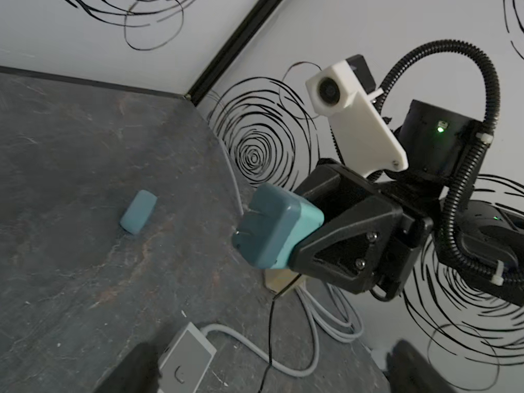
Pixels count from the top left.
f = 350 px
Question: Based on the hand-eye camera, up or down to aim at the white power strip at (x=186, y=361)?
A. up
B. down
Answer: B

Question: how far is the white power strip in front of gripper along the direction its pointing
A. 6.4 inches
B. 4.1 inches
C. 9.9 inches
Answer: A

Question: Check: the white power strip lies to the left of the end effector?
A. No
B. Yes
Answer: B

